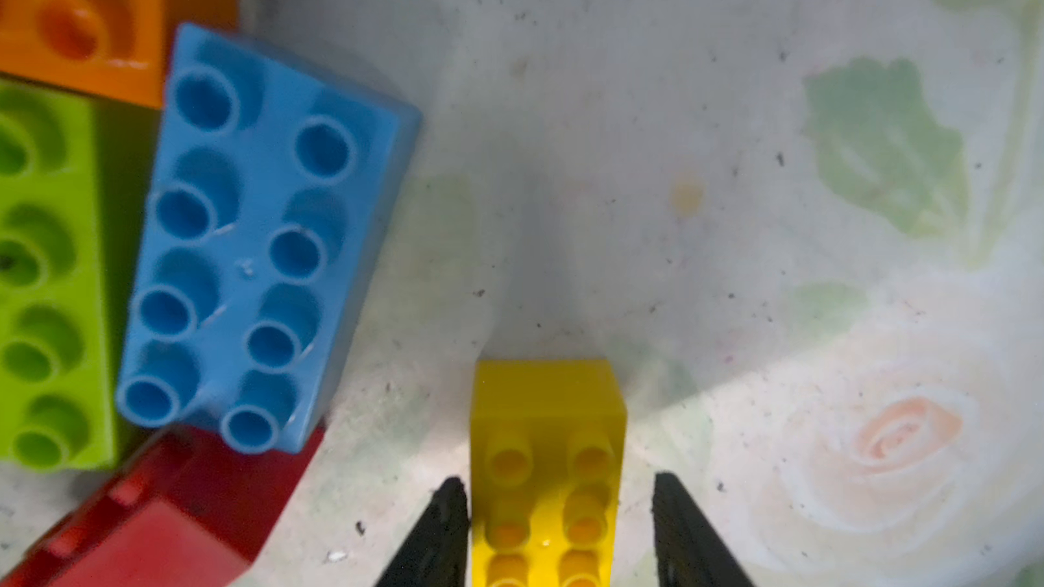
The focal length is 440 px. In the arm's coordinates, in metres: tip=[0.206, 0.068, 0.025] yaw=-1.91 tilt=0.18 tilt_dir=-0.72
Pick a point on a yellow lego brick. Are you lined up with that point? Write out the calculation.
Yellow lego brick: at (546, 520)
Where the gripper would land: (552, 493)
Offset right in the picture ~ -0.002 m
Offset up in the picture ~ 0.000 m
Picture right, in the arm's axes = (cos(yaw), sin(yaw)) = (cos(-1.91), sin(-1.91)) = (-0.333, -0.943)
Picture up, in the arm's axes = (-sin(yaw), cos(yaw)) = (0.943, -0.333)
Move = offset right * picture right + offset up * picture up = -0.002 * (-0.333, -0.943) + 0.000 * (0.943, -0.333) = (0.001, 0.002) m
Goal = tip + move = (0.206, 0.068) + (0.001, 0.002) = (0.207, 0.070) m
Length of the move = sqrt(0.001**2 + 0.002**2) = 0.002 m
Lined up (within 0.02 m)? 0.002 < 0.02, so yes
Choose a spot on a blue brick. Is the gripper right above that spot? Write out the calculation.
Blue brick: at (281, 158)
Where the gripper would land: (552, 493)
Offset right in the picture ~ -0.043 m
Offset up in the picture ~ 0.069 m
Picture right, in the arm's axes = (cos(yaw), sin(yaw)) = (cos(-1.91), sin(-1.91)) = (-0.333, -0.943)
Picture up, in the arm's axes = (-sin(yaw), cos(yaw)) = (0.943, -0.333)
Move = offset right * picture right + offset up * picture up = -0.043 * (-0.333, -0.943) + 0.069 * (0.943, -0.333) = (0.079, 0.018) m
Goal = tip + move = (0.206, 0.068) + (0.079, 0.018) = (0.285, 0.086) m
Length of the move = sqrt(0.079**2 + 0.018**2) = 0.081 m
Lined up (within 0.02 m)? 0.081 >= 0.02, so no
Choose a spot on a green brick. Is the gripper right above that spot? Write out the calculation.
Green brick: at (35, 161)
Where the gripper would land: (552, 493)
Offset right in the picture ~ -0.077 m
Offset up in the picture ~ 0.068 m
Picture right, in the arm's axes = (cos(yaw), sin(yaw)) = (cos(-1.91), sin(-1.91)) = (-0.333, -0.943)
Picture up, in the arm's axes = (-sin(yaw), cos(yaw)) = (0.943, -0.333)
Move = offset right * picture right + offset up * picture up = -0.077 * (-0.333, -0.943) + 0.068 * (0.943, -0.333) = (0.090, 0.050) m
Goal = tip + move = (0.206, 0.068) + (0.090, 0.050) = (0.296, 0.118) m
Length of the move = sqrt(0.090**2 + 0.050**2) = 0.103 m
Lined up (within 0.02 m)? 0.103 >= 0.02, so no
